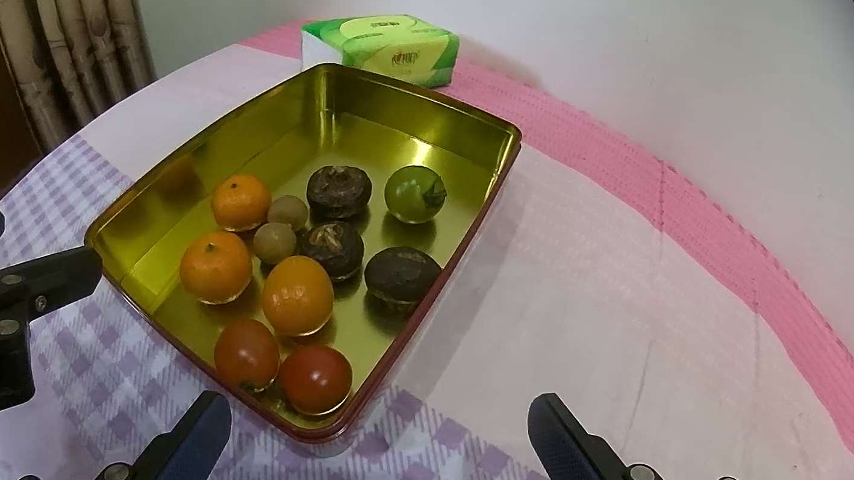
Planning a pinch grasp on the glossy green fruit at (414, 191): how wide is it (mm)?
36 mm
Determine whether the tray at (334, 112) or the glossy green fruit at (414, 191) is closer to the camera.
the glossy green fruit
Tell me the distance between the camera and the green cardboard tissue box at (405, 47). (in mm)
289 mm
